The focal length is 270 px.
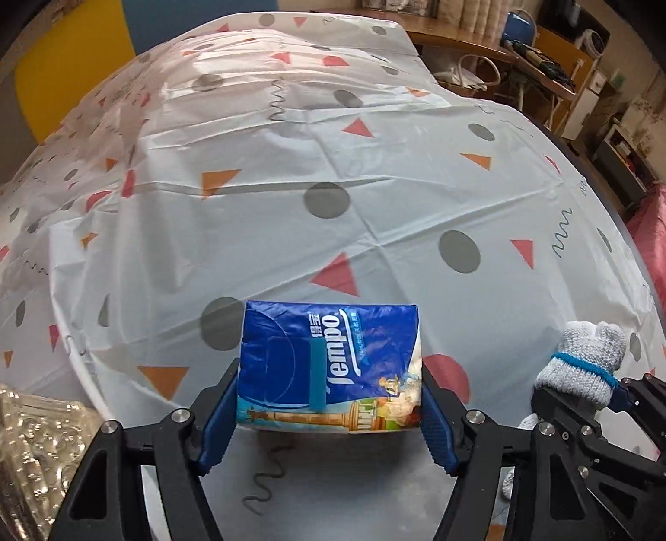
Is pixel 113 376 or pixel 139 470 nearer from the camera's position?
pixel 139 470

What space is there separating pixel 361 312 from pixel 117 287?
5.95 inches

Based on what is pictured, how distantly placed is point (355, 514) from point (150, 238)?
0.204 m

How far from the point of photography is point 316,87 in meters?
0.221

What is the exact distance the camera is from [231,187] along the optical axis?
17.3cm

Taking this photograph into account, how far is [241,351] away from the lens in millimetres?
96

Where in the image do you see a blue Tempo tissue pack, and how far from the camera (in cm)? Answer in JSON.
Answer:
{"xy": [329, 370], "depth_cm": 9.2}

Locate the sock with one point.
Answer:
(584,365)

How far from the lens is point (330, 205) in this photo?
0.569ft

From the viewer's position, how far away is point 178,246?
152 millimetres

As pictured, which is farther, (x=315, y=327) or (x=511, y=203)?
(x=511, y=203)

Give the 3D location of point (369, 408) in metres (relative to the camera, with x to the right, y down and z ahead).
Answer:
(0.014, 0.050, 0.086)

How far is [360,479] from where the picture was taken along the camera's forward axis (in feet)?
0.335

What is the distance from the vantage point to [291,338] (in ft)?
0.320

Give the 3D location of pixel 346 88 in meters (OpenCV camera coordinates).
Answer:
(0.015, -0.196, 0.236)

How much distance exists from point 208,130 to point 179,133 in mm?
25

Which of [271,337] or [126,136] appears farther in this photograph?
[126,136]

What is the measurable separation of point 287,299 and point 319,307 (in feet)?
0.152

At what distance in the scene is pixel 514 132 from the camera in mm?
237
